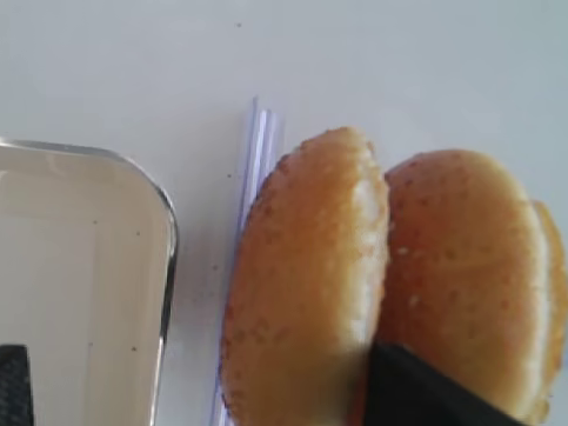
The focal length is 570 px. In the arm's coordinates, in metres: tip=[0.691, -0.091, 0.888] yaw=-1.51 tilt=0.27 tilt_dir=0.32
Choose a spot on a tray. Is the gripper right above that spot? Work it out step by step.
Tray: at (156, 352)
Spot straight below the gripper: (214, 303)
Gap right in the picture: about -0.022 m
Gap up in the picture: about -0.019 m
Picture right, in the arm's axes = (cos(yaw), sin(yaw)) = (cos(-1.51), sin(-1.51)) = (0.061, -0.998)
Picture up, in the arm's axes = (-sin(yaw), cos(yaw)) = (0.998, 0.061)
Move = gap right * picture right + gap up * picture up = -0.022 * (0.061, -0.998) + (-0.019) * (0.998, 0.061) = (-0.020, 0.021) m
Goal = tip + move = (0.691, -0.091) + (-0.020, 0.021) = (0.671, -0.070) m
Distance to move = sqrt((-0.020)^2 + 0.021^2) = 0.029 m
Lined up (within 0.02 m)? 0.029 >= 0.02, so no
